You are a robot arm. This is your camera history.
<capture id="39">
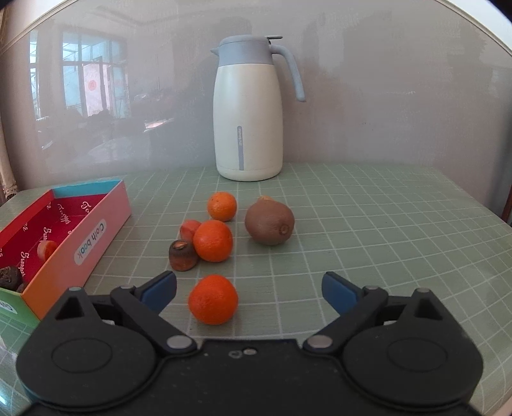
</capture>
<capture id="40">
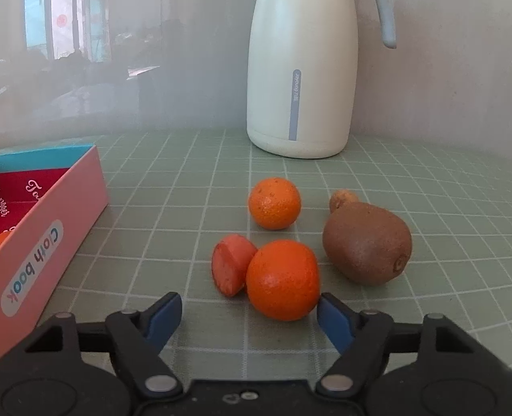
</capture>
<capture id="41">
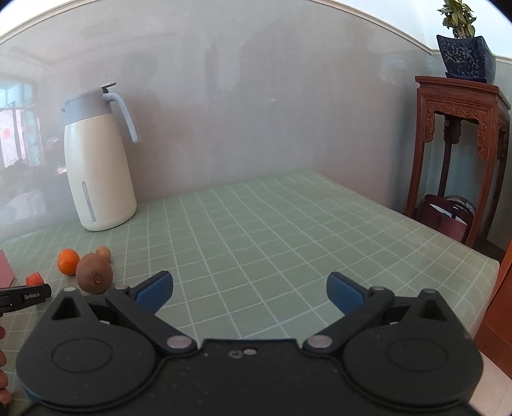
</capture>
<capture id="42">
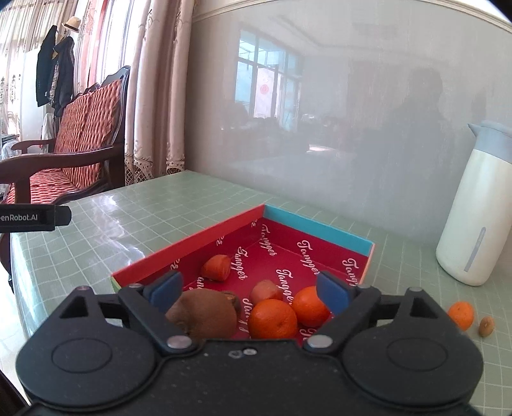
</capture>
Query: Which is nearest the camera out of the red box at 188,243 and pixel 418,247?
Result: red box at 188,243
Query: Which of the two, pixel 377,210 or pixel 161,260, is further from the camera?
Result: pixel 377,210
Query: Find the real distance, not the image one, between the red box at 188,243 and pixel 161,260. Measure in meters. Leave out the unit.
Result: 0.036
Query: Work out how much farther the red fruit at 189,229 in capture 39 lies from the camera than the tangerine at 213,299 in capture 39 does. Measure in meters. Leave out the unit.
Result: 0.086
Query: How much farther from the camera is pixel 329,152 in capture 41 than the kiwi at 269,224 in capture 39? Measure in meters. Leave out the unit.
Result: 0.409
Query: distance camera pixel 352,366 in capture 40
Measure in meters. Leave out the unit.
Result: 0.060
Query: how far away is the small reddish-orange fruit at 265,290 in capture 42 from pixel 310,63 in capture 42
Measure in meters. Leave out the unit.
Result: 0.479
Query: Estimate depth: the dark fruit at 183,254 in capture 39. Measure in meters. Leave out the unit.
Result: 0.219
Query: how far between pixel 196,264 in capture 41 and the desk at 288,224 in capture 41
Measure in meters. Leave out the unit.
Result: 0.155
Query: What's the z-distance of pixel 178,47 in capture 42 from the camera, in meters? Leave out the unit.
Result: 0.547
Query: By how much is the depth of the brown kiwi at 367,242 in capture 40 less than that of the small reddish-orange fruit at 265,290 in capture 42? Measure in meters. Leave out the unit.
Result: 0.054
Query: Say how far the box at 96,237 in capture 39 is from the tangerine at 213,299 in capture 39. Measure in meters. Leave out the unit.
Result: 0.172
